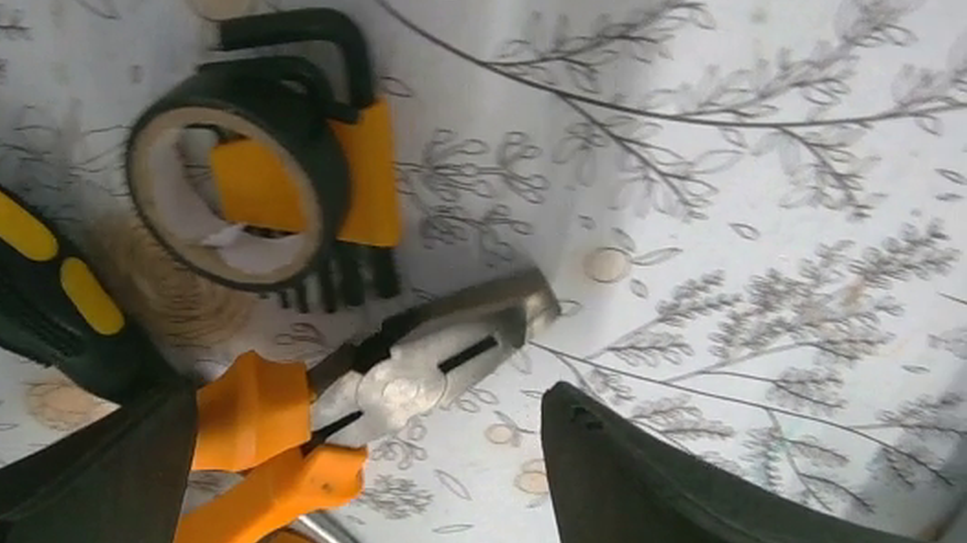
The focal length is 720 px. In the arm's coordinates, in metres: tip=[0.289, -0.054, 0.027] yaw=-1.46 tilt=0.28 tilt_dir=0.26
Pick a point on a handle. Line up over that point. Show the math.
Handle: at (296, 485)
Spot straight below the gripper: (365, 392)
Offset right in the picture ≈ -0.015 m
Offset up in the picture ≈ -0.019 m
Picture right, in the arm's axes = (cos(yaw), sin(yaw)) = (cos(-1.46), sin(-1.46)) = (0.111, -0.994)
Picture up, in the arm's axes = (-sin(yaw), cos(yaw)) = (0.994, 0.111)
Move = offset right × picture right + offset up × picture up = -0.015 × (0.111, -0.994) + (-0.019) × (0.994, 0.111) = (-0.021, 0.013) m
Goal = tip + move = (0.289, -0.054) + (-0.021, 0.013) = (0.268, -0.041) m
Distance to move = √((-0.021)² + 0.013²) = 0.025 m
Already lined up (within 0.02 m)? 0.025 ≥ 0.02, so no
